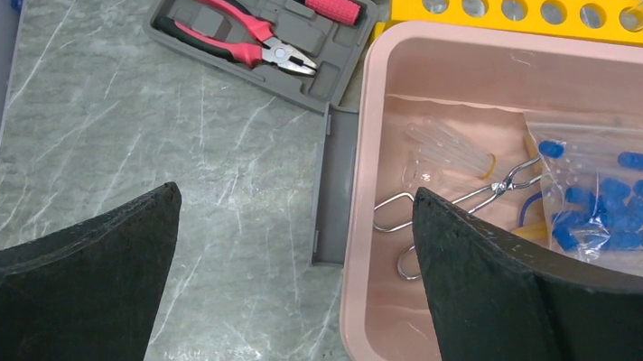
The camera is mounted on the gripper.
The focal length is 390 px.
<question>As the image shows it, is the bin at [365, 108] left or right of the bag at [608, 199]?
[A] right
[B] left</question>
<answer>B</answer>
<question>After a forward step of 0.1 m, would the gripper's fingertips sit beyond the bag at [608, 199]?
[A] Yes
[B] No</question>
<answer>A</answer>
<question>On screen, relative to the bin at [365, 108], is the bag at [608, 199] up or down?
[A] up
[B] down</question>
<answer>B</answer>
